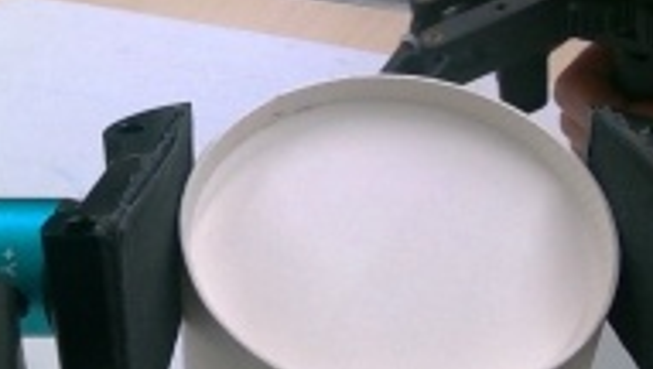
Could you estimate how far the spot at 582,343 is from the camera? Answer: 0.073 meters
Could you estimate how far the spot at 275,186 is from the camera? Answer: 0.086 meters
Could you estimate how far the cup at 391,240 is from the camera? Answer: 0.081 meters
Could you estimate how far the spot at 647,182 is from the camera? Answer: 0.087 meters
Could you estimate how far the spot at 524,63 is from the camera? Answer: 0.230 meters
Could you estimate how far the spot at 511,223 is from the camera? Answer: 0.084 meters
